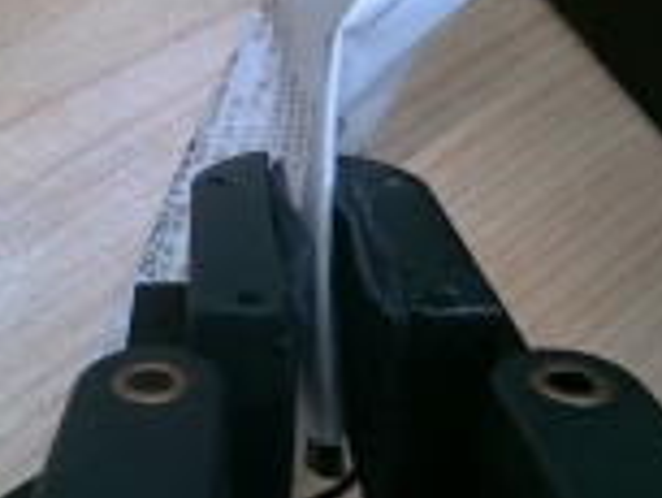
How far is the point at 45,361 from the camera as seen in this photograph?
0.12 meters

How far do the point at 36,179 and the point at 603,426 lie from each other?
3.19 inches

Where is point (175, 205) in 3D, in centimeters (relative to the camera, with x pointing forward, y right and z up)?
(12.0, -2.0, 0.6)

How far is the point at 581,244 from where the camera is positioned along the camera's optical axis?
0.14 meters

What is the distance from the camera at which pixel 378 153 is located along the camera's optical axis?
13.4cm

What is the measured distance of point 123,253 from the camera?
12.2 centimetres

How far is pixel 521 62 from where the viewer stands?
0.14 metres

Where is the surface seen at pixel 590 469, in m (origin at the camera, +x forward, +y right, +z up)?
(0.064, 0.017, -0.014)

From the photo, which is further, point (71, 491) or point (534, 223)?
point (534, 223)

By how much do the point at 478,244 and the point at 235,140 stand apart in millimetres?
43

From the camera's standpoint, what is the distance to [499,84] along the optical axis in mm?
142

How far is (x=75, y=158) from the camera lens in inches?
4.84

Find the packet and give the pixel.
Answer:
(374,10)

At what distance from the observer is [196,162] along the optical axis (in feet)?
0.38

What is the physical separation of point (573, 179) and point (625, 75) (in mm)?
18
